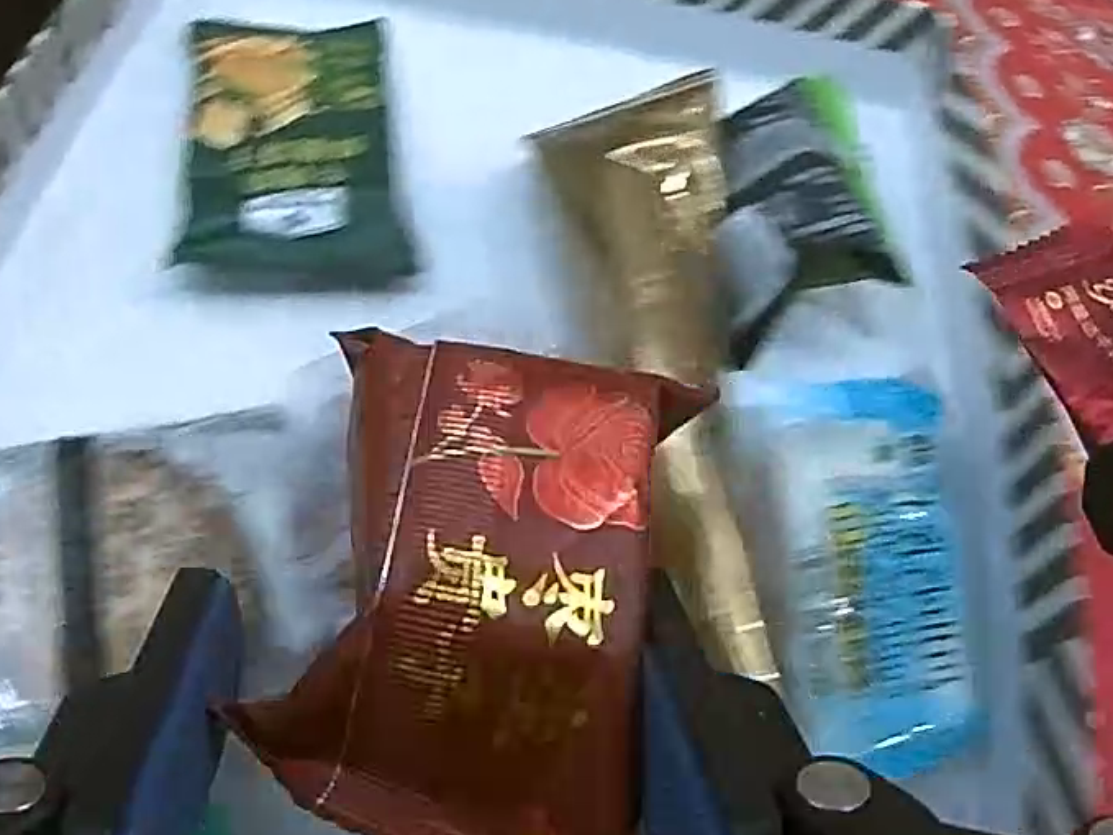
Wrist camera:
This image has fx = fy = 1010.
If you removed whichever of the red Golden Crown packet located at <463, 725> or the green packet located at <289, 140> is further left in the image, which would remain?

the red Golden Crown packet

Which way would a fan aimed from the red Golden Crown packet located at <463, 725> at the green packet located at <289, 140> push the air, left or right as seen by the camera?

left

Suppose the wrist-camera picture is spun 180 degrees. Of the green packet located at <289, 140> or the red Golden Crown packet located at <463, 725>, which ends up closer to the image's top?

the red Golden Crown packet

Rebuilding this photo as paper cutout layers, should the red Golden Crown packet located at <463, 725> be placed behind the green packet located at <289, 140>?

no

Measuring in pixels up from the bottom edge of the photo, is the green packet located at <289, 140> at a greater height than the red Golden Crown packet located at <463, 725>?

yes

